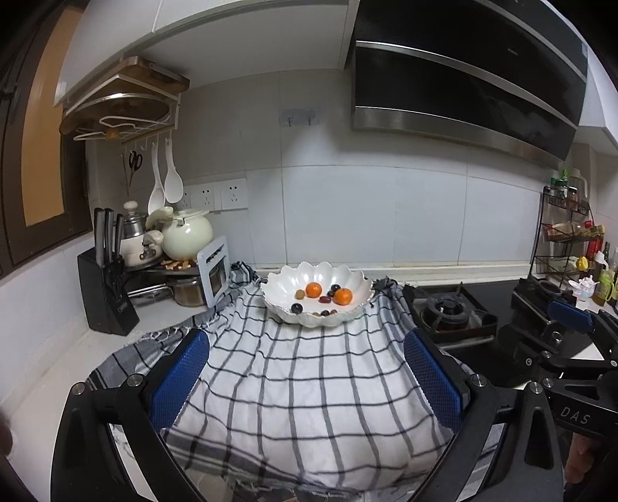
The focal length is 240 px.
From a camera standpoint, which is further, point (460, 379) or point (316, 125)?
point (316, 125)

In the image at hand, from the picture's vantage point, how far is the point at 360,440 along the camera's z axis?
263 mm

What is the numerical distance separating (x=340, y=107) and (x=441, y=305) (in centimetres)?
59.2

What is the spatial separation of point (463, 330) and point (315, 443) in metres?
0.359

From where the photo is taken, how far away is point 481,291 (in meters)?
0.612

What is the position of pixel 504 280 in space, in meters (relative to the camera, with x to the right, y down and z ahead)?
(0.741, 0.070, 0.654)

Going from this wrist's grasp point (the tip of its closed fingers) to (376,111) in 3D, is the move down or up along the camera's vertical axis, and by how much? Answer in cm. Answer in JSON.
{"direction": "up", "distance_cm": 39.5}

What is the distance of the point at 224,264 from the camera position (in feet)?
2.323

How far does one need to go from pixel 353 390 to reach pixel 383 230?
486 millimetres

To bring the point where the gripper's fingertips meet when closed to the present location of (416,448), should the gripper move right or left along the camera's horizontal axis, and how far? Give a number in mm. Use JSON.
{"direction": "right", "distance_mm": 156}

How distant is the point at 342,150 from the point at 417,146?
23.1cm

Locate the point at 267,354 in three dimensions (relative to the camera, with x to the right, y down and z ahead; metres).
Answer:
(-0.077, 0.186, 0.449)

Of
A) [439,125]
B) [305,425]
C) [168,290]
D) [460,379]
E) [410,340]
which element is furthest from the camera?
[168,290]

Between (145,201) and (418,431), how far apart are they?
87.9cm

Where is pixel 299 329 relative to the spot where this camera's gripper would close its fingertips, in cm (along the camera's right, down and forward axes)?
(-1.5, 11.7, 39.3)

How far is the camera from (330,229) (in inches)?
27.66

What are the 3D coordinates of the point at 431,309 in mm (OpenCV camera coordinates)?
(286, 107, 482)

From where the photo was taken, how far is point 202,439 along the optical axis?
24.9 centimetres

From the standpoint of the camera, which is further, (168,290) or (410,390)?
(168,290)

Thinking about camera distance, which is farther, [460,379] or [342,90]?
[342,90]

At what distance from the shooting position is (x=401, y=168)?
0.618 m

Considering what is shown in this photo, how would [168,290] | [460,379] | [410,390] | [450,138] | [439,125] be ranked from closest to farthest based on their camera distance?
[460,379]
[410,390]
[439,125]
[450,138]
[168,290]

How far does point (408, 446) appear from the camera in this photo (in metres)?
0.237

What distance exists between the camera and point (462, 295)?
54.1cm

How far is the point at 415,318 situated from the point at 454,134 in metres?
0.495

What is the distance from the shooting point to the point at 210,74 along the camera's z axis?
470 millimetres

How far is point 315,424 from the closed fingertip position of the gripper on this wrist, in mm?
268
